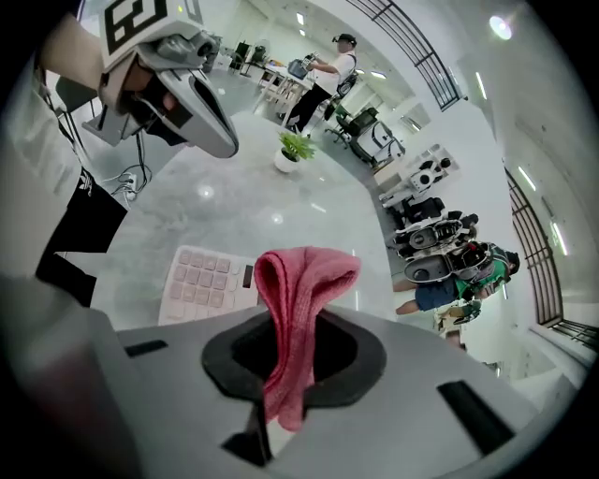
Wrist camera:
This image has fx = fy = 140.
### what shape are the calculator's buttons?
roughly square with rounded corners

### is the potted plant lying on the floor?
no, it's standing upright on the table.

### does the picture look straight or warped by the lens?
it's warped by a fisheye lens, with dark corners around the edges.

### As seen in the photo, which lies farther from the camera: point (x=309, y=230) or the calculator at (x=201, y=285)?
point (x=309, y=230)

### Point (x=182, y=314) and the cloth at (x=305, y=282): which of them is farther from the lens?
point (x=182, y=314)

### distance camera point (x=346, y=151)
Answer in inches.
118.1 inches

